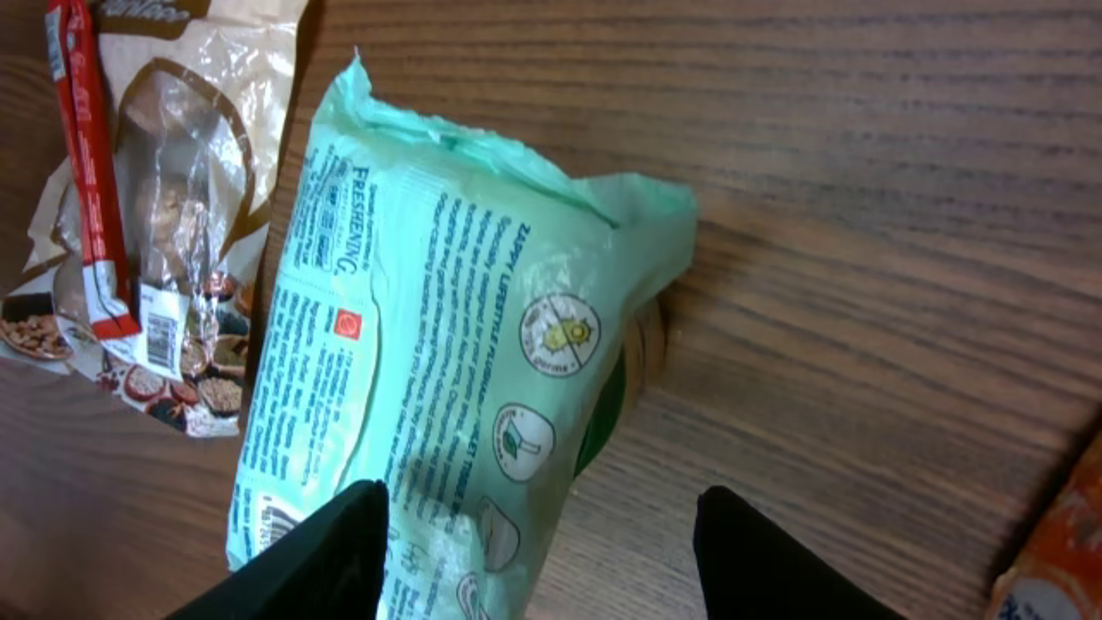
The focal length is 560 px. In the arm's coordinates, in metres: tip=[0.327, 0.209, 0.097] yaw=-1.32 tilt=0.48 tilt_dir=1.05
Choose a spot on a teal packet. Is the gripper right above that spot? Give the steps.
Teal packet: pixel (472, 266)
Spot straight below the gripper: (545, 512)
Gap right in the picture ~ -0.012 m
Gap up in the picture ~ 0.042 m
Picture right, in the arm's axes = (cos(yaw), sin(yaw)) = (cos(-1.32), sin(-1.32)) = (0.248, -0.969)
Picture up, in the arm's axes = (-sin(yaw), cos(yaw)) = (0.969, 0.248)
Move = gap right * picture right + gap up * picture up = -0.012 * (0.248, -0.969) + 0.042 * (0.969, 0.248) = (0.038, 0.022) m
New position = tip + move = (0.327, 0.209) + (0.038, 0.022) = (0.365, 0.231) m
Length of the move = sqrt(0.038**2 + 0.022**2) = 0.044 m
Lined up (within 0.02 m)? 0.044 >= 0.02, so no
